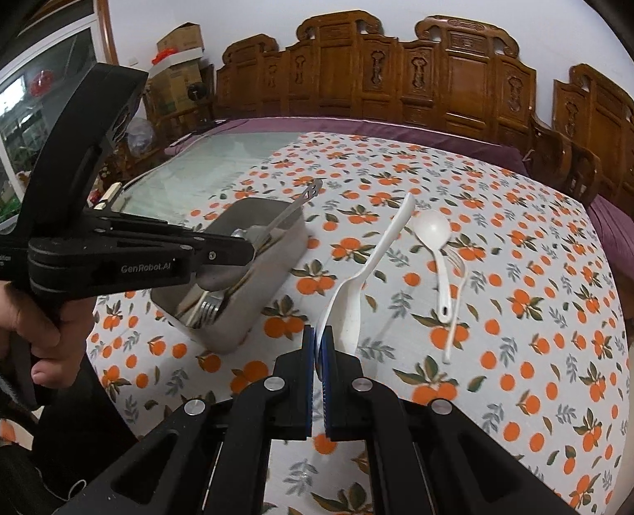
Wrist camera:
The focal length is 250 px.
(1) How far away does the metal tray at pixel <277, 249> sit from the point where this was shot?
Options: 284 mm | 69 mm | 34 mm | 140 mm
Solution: 284 mm
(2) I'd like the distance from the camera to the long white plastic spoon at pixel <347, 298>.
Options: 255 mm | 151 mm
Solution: 151 mm
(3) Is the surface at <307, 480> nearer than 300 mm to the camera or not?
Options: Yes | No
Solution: Yes
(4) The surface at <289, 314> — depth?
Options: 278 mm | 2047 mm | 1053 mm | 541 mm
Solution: 278 mm
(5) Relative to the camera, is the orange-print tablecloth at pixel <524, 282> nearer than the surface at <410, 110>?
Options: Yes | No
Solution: Yes
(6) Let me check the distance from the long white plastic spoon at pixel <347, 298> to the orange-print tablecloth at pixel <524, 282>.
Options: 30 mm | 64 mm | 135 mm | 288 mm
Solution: 288 mm
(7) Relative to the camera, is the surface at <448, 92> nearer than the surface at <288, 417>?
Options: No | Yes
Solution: No
